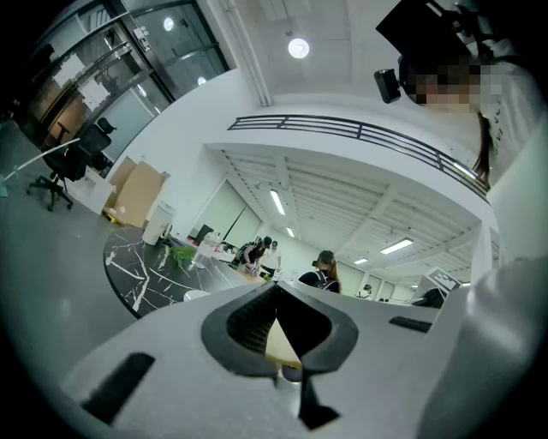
Input: How far is point (383, 277) from me, looking through this camera in cm? No need to be exact. Don't use digits.
Output: Five hundred two centimetres
Input: What's the distance to point (378, 213) from the camera position in cm? No need to be exact. Don't use digits.
Output: Two hundred fourteen centimetres
Input: How far does point (300, 101) lie from the point of view of this shot in cm? No need to be exact. Don't use digits.
Output: Two hundred ninety-one centimetres
Input: Which object lies further away from the lens, point (214, 129) or point (337, 117)?
Output: Point (214, 129)
Input: What's the distance to point (196, 291) from the camera position in cm? No need to be exact. Don't use digits.
Output: Thirty-four centimetres
